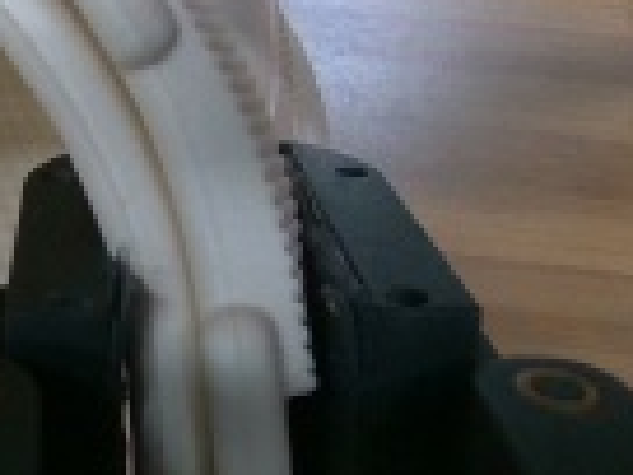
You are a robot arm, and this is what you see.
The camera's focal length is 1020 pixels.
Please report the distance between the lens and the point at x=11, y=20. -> Somewhere near 7.8 centimeters.
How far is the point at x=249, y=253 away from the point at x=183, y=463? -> Just about 1.7 centimeters.
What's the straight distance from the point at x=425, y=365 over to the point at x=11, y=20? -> Just about 4.2 centimeters.
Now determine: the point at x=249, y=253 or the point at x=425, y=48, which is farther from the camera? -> The point at x=425, y=48, it's more distant.
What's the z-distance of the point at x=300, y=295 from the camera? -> Depth: 8.2 centimeters.
